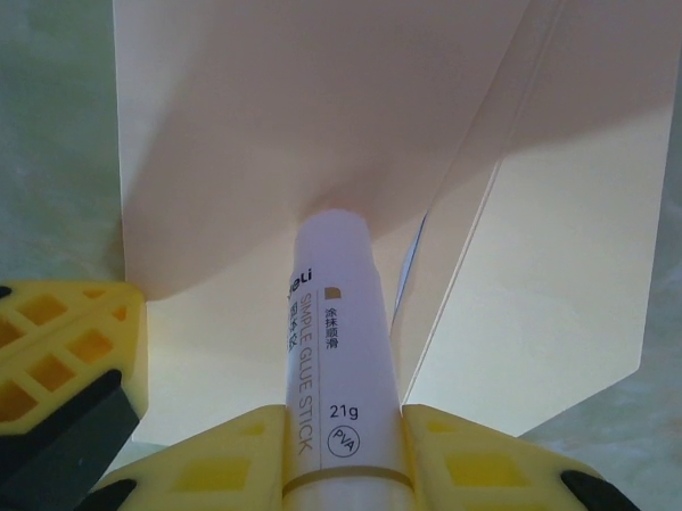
### How far do you reckon the white glue stick at (334, 320) is from the point at (351, 242)?
2.9 centimeters

### How far do you reckon the point at (174, 180) is from the point at (99, 73)?
3.4 centimeters

### How far do you reckon the point at (391, 360) is from the point at (588, 214)?
8.6 centimeters

### How far do you reckon the point at (301, 345) is from the point at (132, 367)?
5.8 centimeters

### How far into the scene is the point at (301, 345), counting from the camera?
9.5 centimeters

### Camera distance of the point at (351, 242)?
11.9 centimeters

### Find which of the white glue stick at (334, 320) and the point at (99, 73) lies farther from the camera.
the point at (99, 73)

